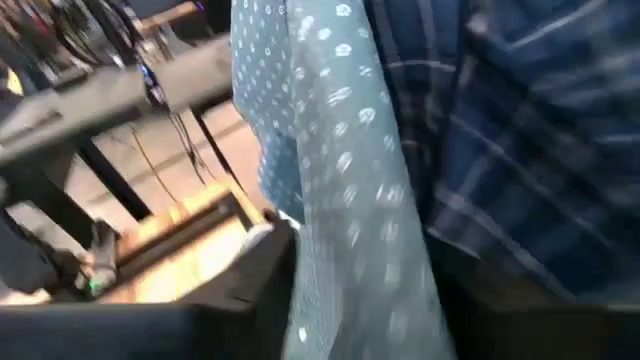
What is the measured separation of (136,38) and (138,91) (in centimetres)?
43.1

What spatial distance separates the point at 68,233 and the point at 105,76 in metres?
0.584

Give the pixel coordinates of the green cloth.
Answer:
(349, 200)

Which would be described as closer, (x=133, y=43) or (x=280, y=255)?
(x=280, y=255)

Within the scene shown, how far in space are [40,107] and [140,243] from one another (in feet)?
2.330

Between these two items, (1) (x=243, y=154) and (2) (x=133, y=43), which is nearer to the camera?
(2) (x=133, y=43)

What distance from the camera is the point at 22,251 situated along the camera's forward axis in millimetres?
569

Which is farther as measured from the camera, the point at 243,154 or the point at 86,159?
the point at 243,154

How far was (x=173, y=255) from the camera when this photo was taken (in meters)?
0.708

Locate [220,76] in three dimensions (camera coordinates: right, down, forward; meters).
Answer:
(-0.241, -0.263, 0.814)

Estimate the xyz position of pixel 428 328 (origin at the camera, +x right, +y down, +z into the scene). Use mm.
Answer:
(24, 31, 68)

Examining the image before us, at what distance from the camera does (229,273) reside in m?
0.068

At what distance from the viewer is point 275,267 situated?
0.073m

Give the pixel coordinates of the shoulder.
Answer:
[340,261]

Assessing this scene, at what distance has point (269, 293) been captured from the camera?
69mm

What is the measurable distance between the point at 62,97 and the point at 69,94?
0.026 metres

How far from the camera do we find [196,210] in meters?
0.799

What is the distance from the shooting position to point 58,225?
93.6cm

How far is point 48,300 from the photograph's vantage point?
660 mm
